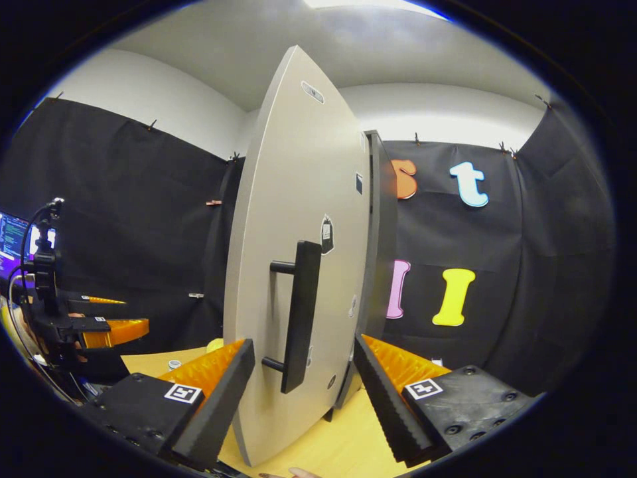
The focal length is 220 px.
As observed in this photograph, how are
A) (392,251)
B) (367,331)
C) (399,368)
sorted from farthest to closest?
1. (392,251)
2. (367,331)
3. (399,368)

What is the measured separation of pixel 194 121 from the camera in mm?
1272

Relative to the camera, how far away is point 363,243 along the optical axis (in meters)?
0.40

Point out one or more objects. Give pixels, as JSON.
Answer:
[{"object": "handle", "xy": [298, 315]}, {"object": "door", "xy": [285, 219]}]

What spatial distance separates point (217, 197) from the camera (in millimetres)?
1287

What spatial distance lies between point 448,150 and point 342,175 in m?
0.91

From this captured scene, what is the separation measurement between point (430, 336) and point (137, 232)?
1.53 metres

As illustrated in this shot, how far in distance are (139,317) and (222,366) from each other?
1184 millimetres

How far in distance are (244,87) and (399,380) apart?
2.33 metres

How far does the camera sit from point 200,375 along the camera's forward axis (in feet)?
0.26

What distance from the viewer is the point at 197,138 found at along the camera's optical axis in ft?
4.30

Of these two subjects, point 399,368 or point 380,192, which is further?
point 380,192

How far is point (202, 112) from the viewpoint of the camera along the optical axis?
1331 mm

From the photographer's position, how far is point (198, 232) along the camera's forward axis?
114.7 cm

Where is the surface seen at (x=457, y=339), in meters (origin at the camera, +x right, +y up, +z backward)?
(0.611, -0.477, -0.678)

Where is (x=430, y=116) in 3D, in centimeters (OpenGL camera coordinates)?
(69.1, 83.1, -95.5)

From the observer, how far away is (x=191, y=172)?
1132mm

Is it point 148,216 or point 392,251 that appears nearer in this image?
point 392,251
